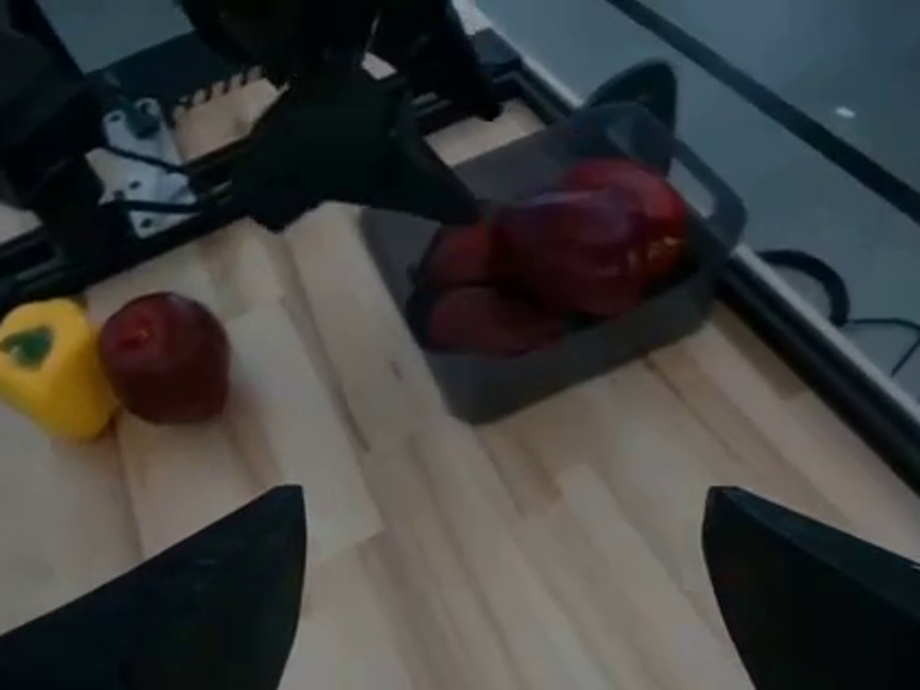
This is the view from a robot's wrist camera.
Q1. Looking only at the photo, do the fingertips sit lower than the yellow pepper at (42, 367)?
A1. Yes.

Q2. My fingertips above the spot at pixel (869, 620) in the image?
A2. Yes.

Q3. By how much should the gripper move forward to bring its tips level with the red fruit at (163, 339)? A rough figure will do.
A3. 29 centimetres.

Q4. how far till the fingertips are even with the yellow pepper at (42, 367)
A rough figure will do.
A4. 30 centimetres.

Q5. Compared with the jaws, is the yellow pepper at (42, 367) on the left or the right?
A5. Left.

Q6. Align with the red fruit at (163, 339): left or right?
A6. Left.

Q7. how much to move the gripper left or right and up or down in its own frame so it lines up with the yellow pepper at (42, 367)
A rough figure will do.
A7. Left by 25 centimetres; down by 7 centimetres.

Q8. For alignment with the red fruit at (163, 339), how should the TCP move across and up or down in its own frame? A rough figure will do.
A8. Left by 17 centimetres; down by 5 centimetres.

